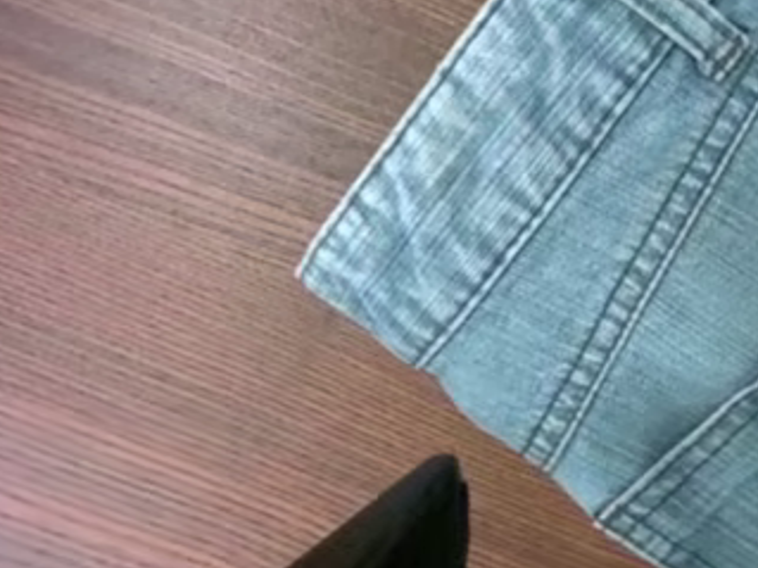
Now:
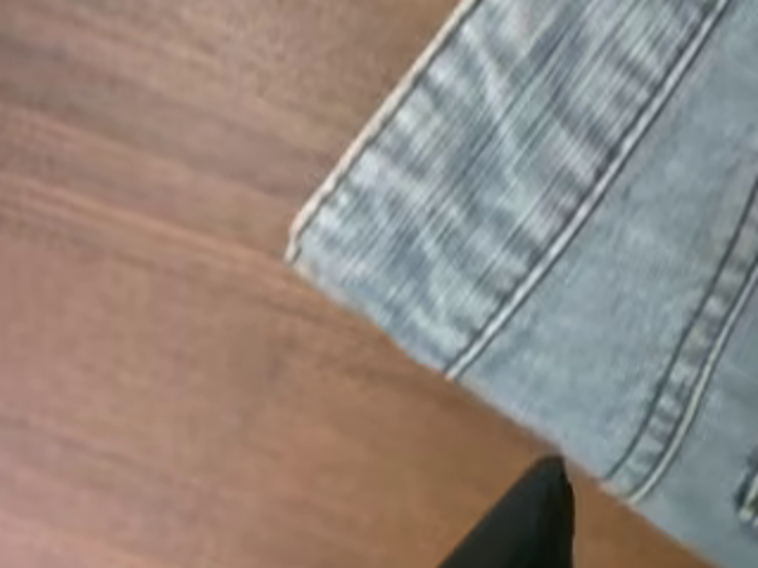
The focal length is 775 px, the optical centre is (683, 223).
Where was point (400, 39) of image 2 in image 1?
[435, 52]
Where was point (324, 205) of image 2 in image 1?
[372, 184]
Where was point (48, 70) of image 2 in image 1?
[154, 73]
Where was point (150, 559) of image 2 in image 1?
[223, 474]
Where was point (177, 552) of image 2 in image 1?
[245, 468]
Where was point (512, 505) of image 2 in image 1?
on the gripper
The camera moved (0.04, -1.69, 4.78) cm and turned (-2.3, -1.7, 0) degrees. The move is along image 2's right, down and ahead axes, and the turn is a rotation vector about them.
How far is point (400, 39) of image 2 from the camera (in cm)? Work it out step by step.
Same point in image 1: (435, 52)
Lens distortion: small
Corrected for the turn = (435, 52) rotated by (2.3, 1.7, 0) degrees = (458, 21)
Parallax in x = 458 - 400 = 58 px
Pixels from centre = 458 - 683 = -225 px
Depth = (focal length × move right - pixels from centre × move ahead) / parallax = (775 × 0.04 - (-225) × 4.78) / 58 = (31 - (-1075.5)) / 58 = 1106.5 / 58 = 19.1 cm
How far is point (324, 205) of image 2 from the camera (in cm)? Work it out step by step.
Same point in image 1: (372, 184)
Lens distortion: small
Corrected for the turn = (372, 184) rotated by (2.3, 1.7, 0) degrees = (398, 153)
Parallax in x = 398 - 324 = 74 px
Pixels from centre = 398 - 683 = -285 px
Depth = (focal length × move right - pixels from centre × move ahead) / parallax = (775 × 0.04 - (-285) × 4.78) / 74 = (31 - (-1362.3)) / 74 = 1393.3 / 74 = 18.8 cm
